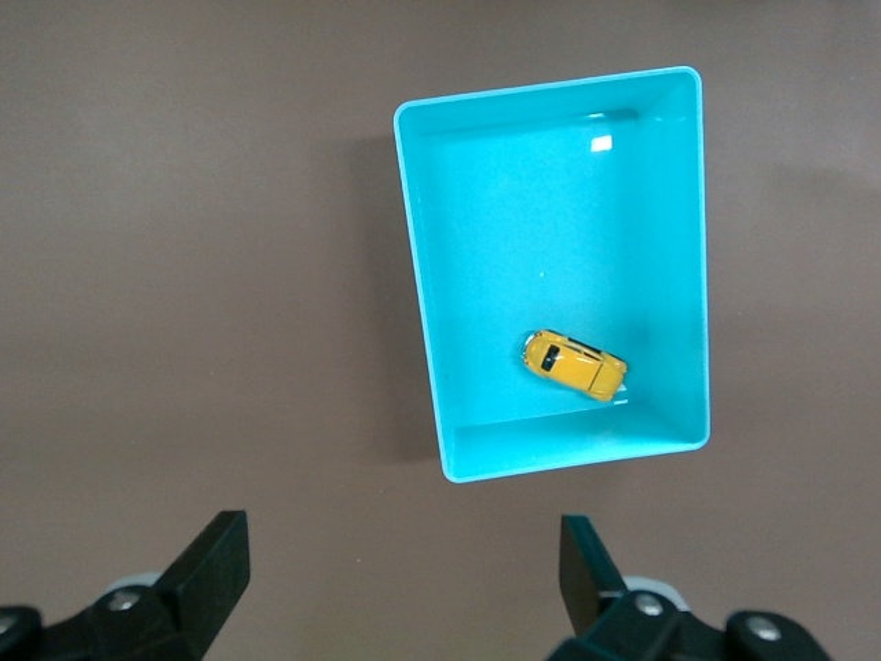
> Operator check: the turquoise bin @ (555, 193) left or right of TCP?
right
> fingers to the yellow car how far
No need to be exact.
38 centimetres
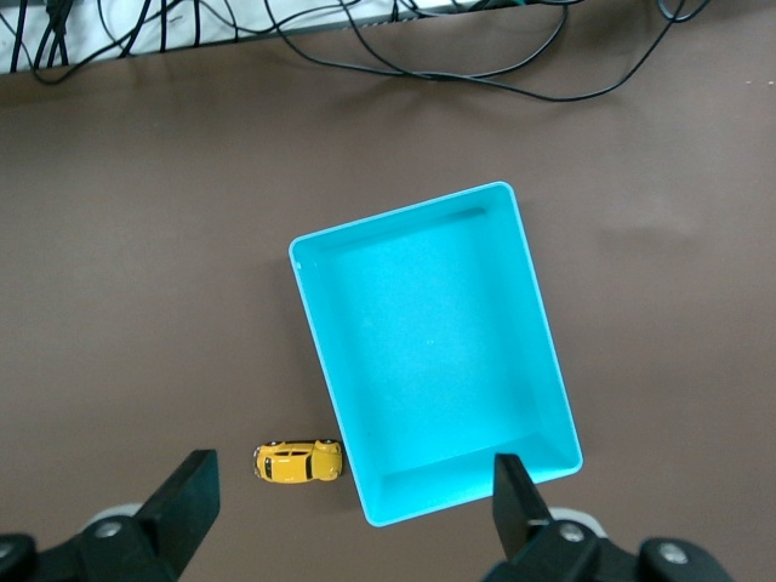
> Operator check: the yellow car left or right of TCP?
left
